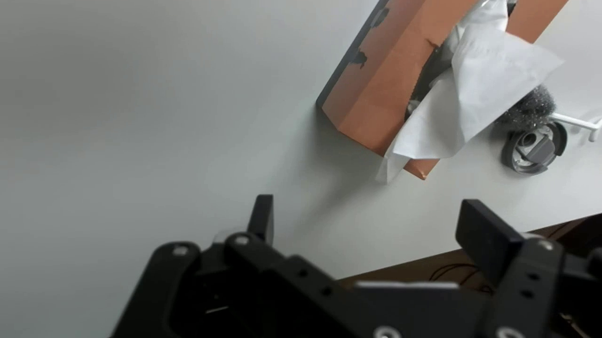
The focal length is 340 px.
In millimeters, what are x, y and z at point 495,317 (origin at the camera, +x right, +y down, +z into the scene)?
(41, 32, 74)

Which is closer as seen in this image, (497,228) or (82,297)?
(497,228)

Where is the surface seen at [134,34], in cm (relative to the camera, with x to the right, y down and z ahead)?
(-18.6, -15.0, 38.2)

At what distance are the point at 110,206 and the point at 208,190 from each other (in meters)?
0.131

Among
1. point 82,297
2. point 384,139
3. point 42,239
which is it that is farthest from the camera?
point 82,297

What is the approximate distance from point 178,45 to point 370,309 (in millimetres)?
393

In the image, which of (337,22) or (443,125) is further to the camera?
(337,22)

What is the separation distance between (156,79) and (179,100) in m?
0.034

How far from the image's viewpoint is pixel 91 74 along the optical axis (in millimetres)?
393

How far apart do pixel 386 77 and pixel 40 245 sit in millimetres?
501

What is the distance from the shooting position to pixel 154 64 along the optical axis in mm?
397

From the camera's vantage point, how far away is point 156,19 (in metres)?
0.379

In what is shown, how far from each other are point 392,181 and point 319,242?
146mm

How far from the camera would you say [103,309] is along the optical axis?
534 millimetres

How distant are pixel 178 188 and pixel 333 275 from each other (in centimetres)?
28.3

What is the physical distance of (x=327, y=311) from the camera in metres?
0.077

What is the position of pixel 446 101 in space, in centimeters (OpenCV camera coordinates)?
(11.5, -5.5, 27.5)

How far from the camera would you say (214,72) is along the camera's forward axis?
1.347 feet

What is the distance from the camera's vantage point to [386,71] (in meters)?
0.312

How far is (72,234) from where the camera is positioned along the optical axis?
0.474m

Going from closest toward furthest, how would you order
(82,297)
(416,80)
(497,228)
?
(497,228) < (416,80) < (82,297)

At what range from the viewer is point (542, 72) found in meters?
0.220
